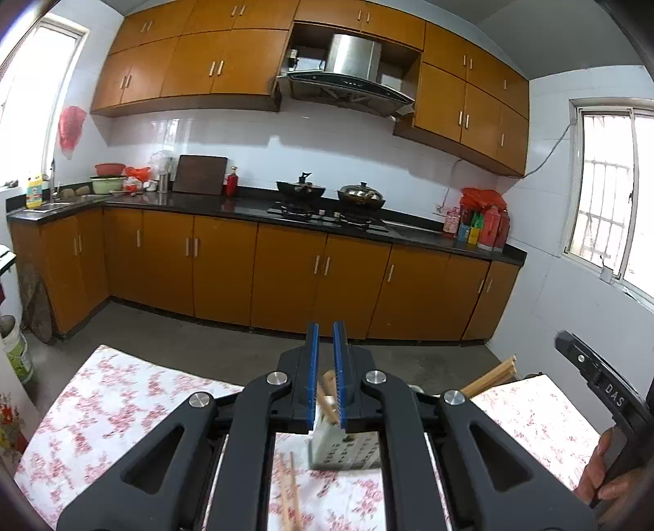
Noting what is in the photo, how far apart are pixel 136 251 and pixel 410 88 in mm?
2150

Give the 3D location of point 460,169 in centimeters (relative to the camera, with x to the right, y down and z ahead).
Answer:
(116.1, -83.1, 184.1)

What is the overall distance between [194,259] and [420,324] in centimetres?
151.0

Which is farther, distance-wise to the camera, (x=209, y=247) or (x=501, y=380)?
(x=209, y=247)

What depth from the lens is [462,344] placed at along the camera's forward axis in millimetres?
1795

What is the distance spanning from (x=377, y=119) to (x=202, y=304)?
1812 mm

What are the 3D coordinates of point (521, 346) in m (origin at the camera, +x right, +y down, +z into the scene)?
(1.489, 0.615, 1.425)

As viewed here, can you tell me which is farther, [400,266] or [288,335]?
[288,335]

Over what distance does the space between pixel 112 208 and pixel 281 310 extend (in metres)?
1.316

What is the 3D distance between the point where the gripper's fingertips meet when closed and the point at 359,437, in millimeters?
202

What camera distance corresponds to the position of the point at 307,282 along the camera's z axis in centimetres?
144.1

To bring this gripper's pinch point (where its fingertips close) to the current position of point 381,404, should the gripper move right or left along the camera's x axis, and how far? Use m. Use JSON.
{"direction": "right", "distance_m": 0.017}

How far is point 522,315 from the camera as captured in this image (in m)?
1.480

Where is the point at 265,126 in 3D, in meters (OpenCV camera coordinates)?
(-0.448, -1.026, 1.627)

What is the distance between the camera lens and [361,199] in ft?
4.923

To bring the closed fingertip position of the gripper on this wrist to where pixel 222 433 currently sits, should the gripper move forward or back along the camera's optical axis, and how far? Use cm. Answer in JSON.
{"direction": "back", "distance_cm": 7.2}

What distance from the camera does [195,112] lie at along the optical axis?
4.982 feet

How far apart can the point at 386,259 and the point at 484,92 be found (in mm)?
1548

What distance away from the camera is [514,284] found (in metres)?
1.608

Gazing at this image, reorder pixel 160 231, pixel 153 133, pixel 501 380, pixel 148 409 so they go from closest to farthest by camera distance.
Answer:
pixel 501 380, pixel 148 409, pixel 160 231, pixel 153 133

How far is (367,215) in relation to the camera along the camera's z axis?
5.355 feet

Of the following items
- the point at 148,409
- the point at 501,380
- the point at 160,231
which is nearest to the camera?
the point at 501,380

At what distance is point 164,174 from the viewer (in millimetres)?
1564

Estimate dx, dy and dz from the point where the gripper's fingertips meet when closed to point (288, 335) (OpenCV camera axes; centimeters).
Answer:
(-24.7, 42.0, 146.9)

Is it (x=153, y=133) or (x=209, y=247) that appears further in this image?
(x=153, y=133)

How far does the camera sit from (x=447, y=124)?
1.377 meters

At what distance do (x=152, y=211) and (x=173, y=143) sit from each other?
787 millimetres
